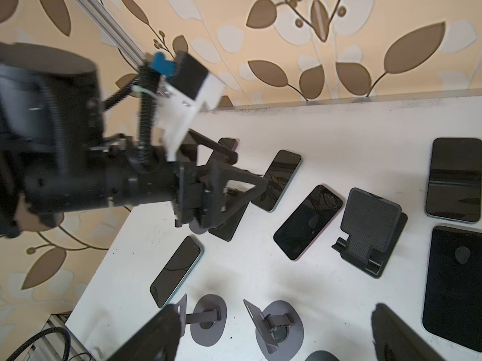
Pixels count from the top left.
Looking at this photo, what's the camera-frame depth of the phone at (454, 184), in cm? 36.3 cm, roughly.
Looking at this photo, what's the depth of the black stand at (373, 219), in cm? 29.8 cm, roughly.
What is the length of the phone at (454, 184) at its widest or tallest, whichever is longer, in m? It's 0.145 m long.
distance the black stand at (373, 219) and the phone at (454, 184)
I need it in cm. approx 18.2 cm
